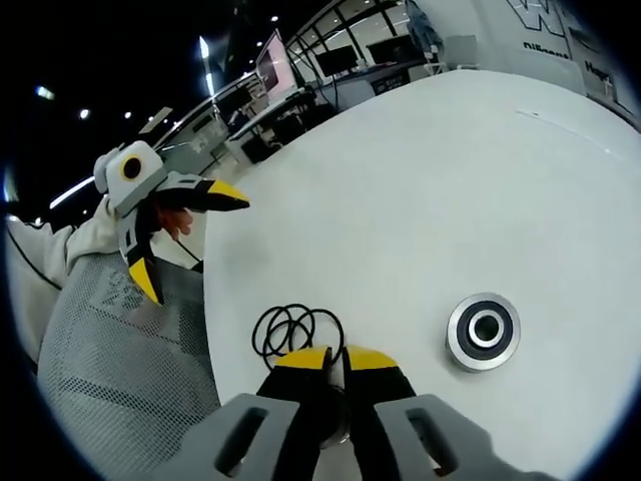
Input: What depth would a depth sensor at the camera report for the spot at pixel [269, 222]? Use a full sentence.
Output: In this image, the depth of the spot at pixel [269, 222] is roughly 0.27 metres.
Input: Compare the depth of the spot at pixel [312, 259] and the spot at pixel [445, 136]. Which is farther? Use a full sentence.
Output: Between the spot at pixel [312, 259] and the spot at pixel [445, 136], the object deeper in the scene is the spot at pixel [445, 136].
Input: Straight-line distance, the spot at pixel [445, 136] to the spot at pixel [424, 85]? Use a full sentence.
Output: The spot at pixel [424, 85] lies at a distance from the spot at pixel [445, 136] of about 0.45 metres.
